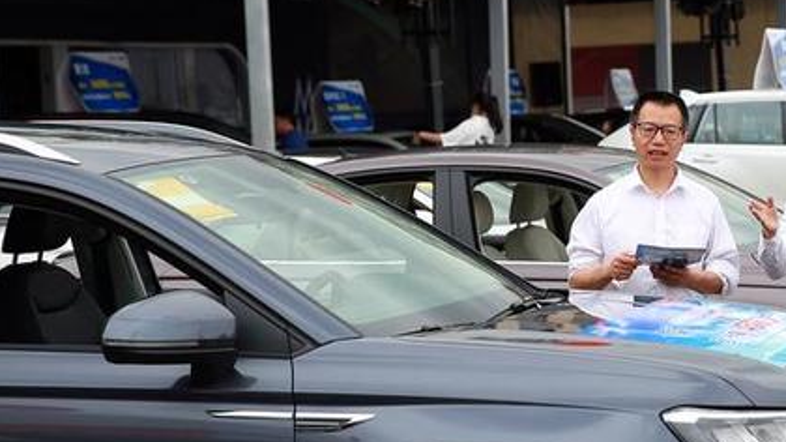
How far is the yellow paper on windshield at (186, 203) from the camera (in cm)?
473.8
